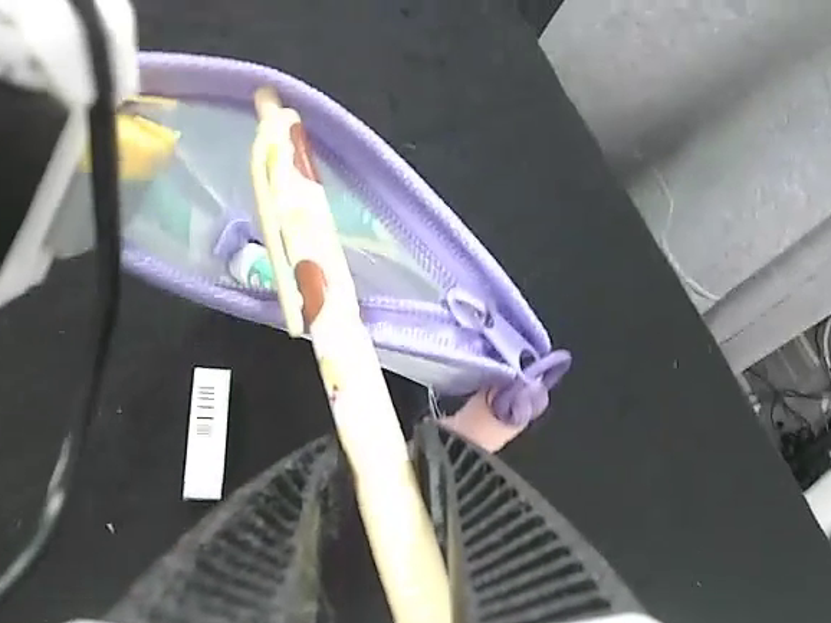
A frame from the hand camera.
Query: how far between the cream pen seen at 324,317 and the white eraser seen at 206,430
I need it in m. Answer in JSON.
Result: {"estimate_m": 0.197}
Query: Before I do anything, I need to know how wide the white eraser seen at 206,430 is. I need it in m. Answer in JSON.
Result: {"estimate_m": 0.018}
Query: What length does the white eraser seen at 206,430 have? I need it in m. Answer in JSON.
Result: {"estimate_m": 0.061}
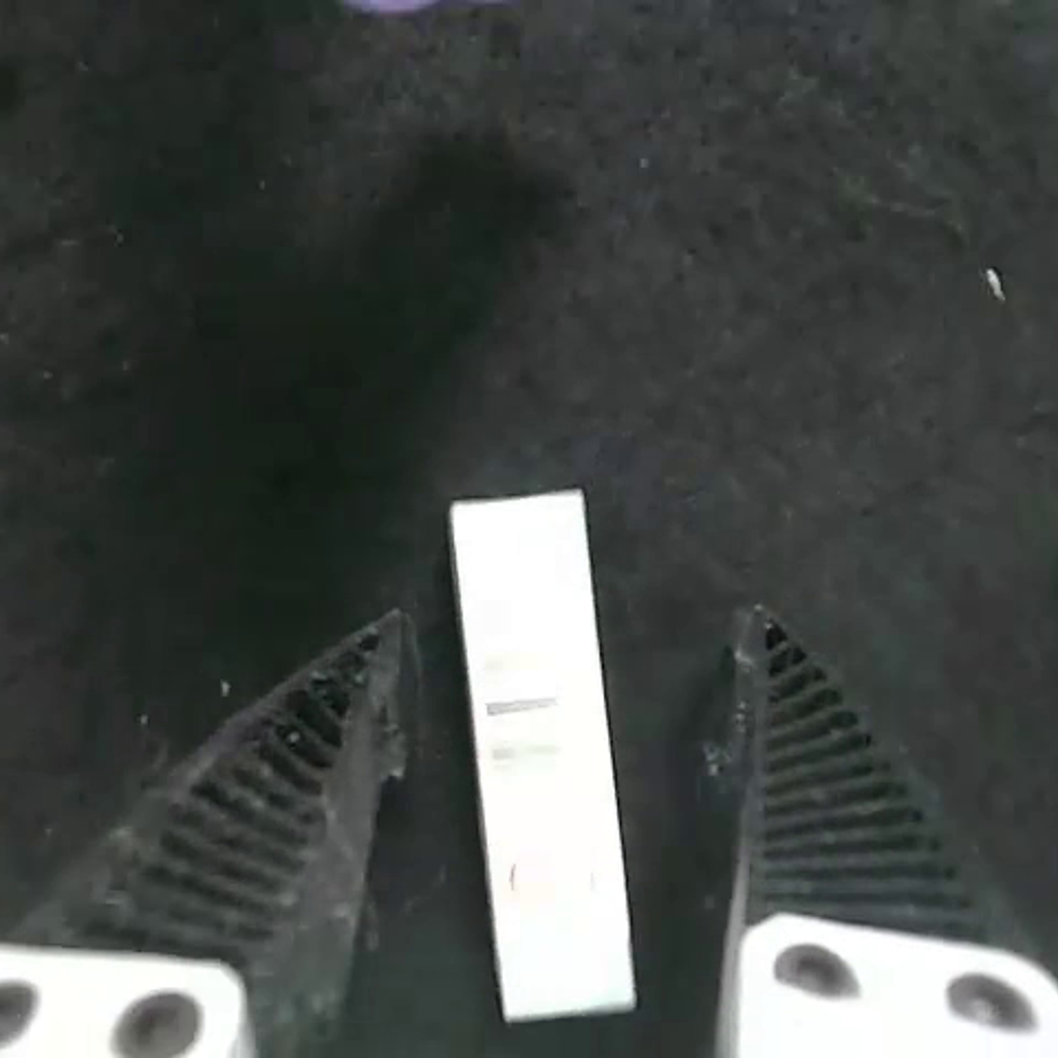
Query: how far between the black cloth-covered table seen at 918,265 and the small white rectangular eraser seen at 534,750
I need it in m. Answer in JSON.
Result: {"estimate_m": 0.092}
Query: Before I do anything, I need to know how wide the small white rectangular eraser seen at 534,750 is. I need it in m. Answer in JSON.
Result: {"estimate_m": 0.017}
Query: What length does the small white rectangular eraser seen at 534,750 have? I need it in m. Answer in JSON.
Result: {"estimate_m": 0.063}
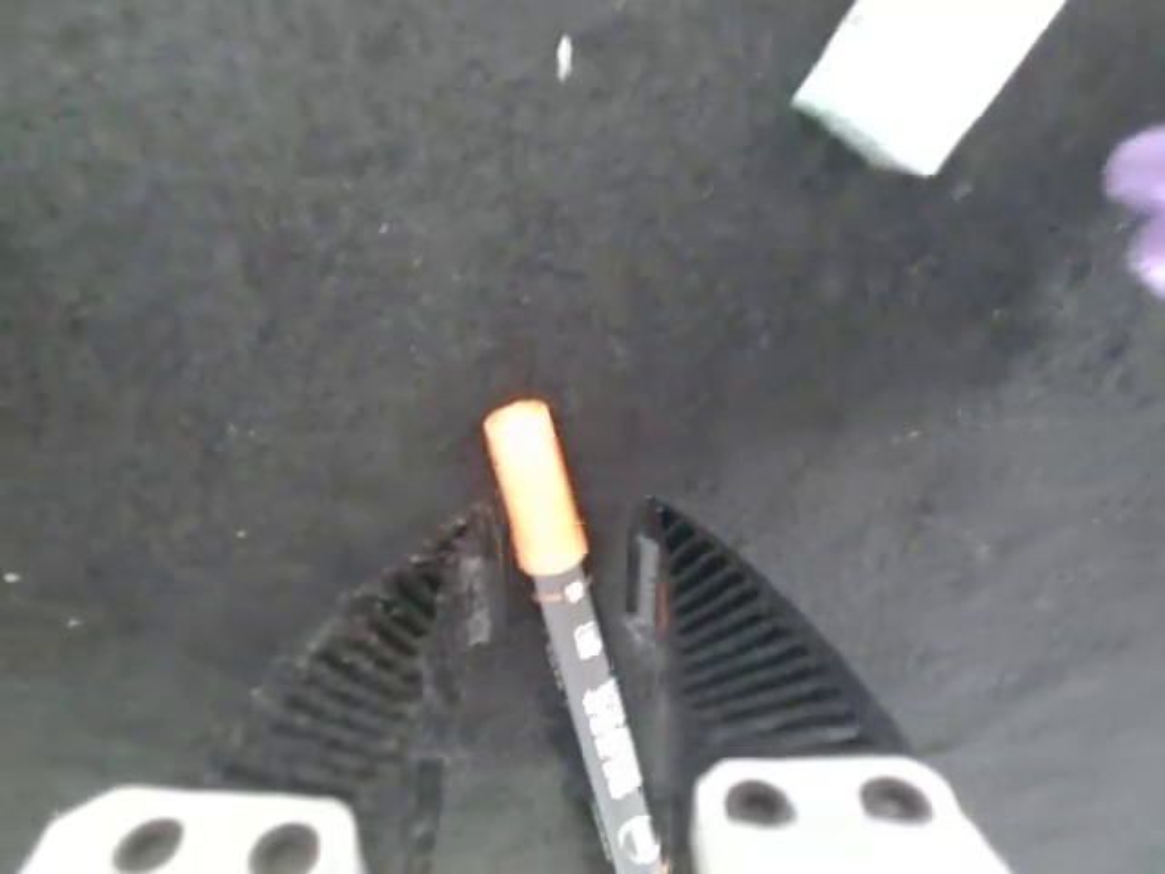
Query: how far between the eraser seen at 927,75 and the orange cap seen at 532,481
I need it in m. Answer in JSON.
Result: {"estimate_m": 0.074}
Query: Before I do anything, I need to know how wide the orange cap seen at 532,481 is. I need it in m. Answer in JSON.
Result: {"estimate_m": 0.011}
Query: What length does the orange cap seen at 532,481 have? I need it in m. Answer in JSON.
Result: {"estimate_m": 0.028}
